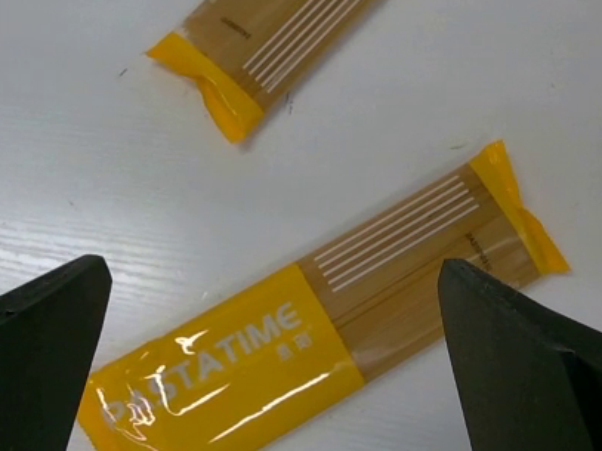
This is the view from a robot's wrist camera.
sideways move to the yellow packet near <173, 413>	left 6.4 cm
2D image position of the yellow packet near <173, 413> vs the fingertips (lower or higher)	lower
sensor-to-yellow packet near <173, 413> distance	33.5 cm
